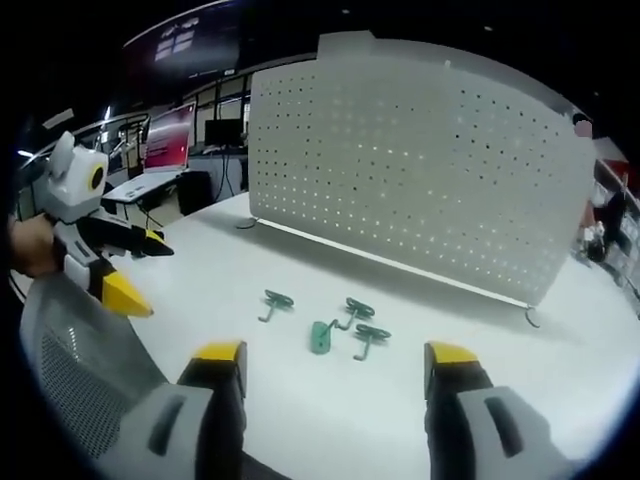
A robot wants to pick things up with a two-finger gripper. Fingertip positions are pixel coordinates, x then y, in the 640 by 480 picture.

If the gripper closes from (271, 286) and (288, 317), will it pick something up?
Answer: Yes

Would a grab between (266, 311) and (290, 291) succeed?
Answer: Yes

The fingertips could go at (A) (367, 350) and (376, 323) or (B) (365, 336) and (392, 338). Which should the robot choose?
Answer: A

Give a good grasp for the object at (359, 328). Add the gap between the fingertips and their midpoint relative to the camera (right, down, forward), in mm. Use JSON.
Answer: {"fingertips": [[370, 346], [374, 326]], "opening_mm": 35, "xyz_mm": [51, 115, 248]}

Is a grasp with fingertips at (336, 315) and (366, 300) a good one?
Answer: Yes

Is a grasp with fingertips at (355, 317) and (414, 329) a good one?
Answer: No

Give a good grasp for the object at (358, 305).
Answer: [[338, 307], [379, 315]]

